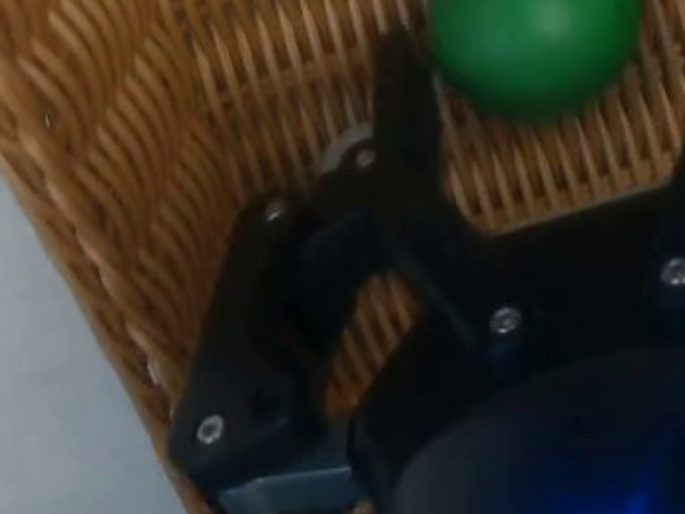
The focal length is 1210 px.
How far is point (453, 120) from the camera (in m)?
0.29
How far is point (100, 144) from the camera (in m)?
0.25
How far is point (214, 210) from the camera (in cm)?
28.8
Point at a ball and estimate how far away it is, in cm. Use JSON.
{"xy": [534, 16], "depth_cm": 24.0}
